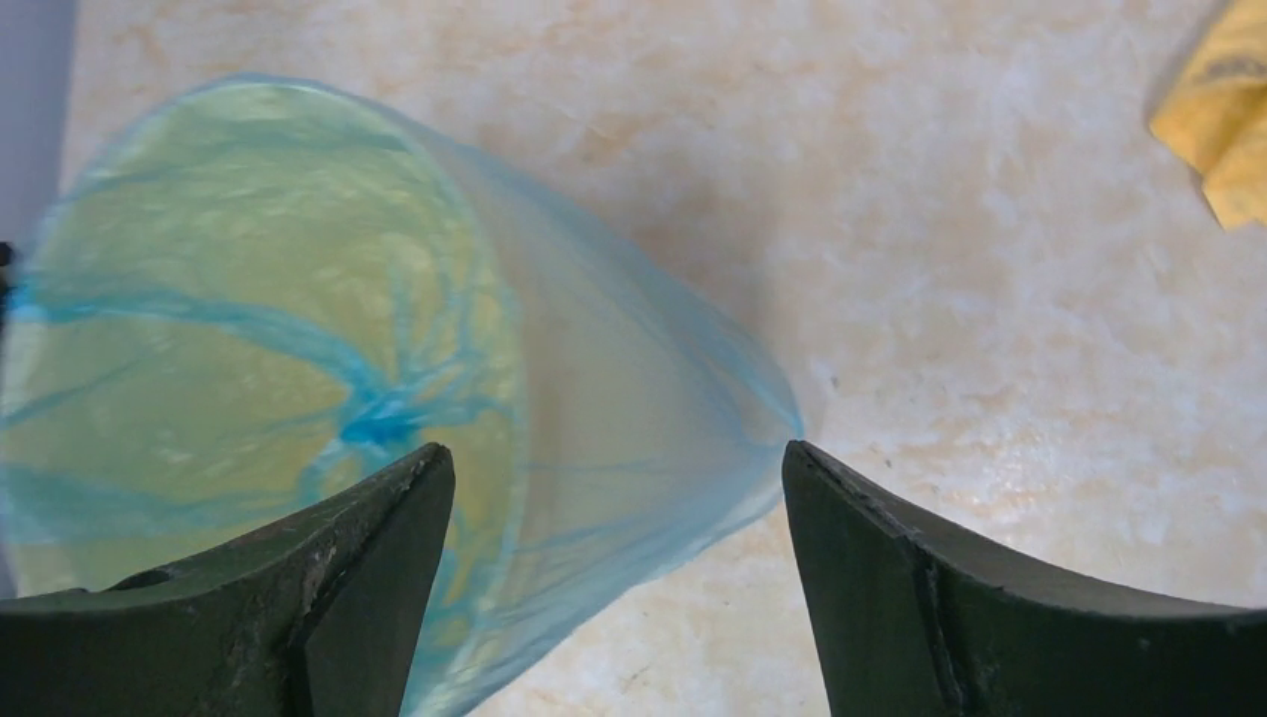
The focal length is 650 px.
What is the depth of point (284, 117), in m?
0.231
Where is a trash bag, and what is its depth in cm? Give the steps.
Location: (314, 298)
Edge pixels: (14, 291), (750, 519)
Size in pixels = sqrt((750 - 14)^2 + (519 - 291)^2) = 771 px
Actual size ≈ 36.9 cm
Depth = focal length * actual size / size in pixels = 650 * 36.9 / 771 = 31.1 cm
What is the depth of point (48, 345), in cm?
25.8
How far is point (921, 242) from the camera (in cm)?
37.7
